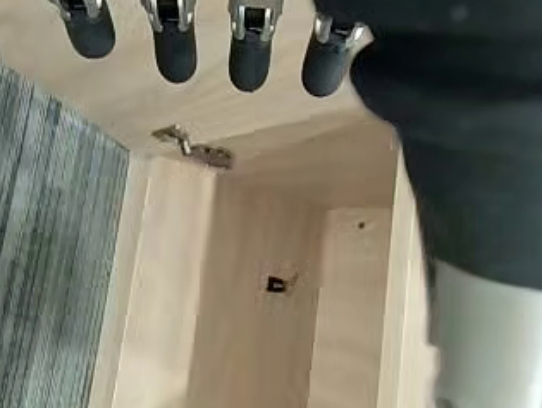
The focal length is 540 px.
depth check: the spot at [492, 312] vs the spot at [358, 140], which is farther
Answer:
The spot at [358, 140]
Pick the farther one: the spot at [238, 257] or the spot at [152, 100].
Answer:
The spot at [238, 257]
The spot at [477, 284] is how far from the camera? Round it.
Answer:
3 inches
distance from the spot at [152, 100] to the spot at [492, 312]? Round it.
Answer:
20 inches
Find the depth of the spot at [252, 367]. Round it.
Answer:
28 inches
